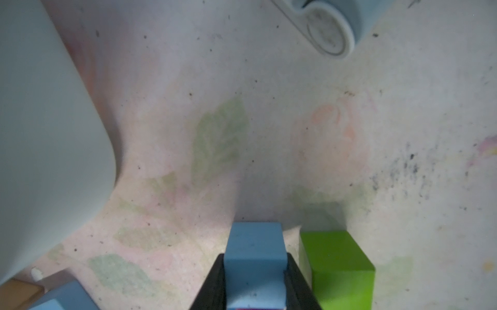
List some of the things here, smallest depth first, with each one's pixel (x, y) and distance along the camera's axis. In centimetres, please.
- light blue plastic object: [255, 258]; 8.1 cm
- green block: [340, 276]; 8.2 cm

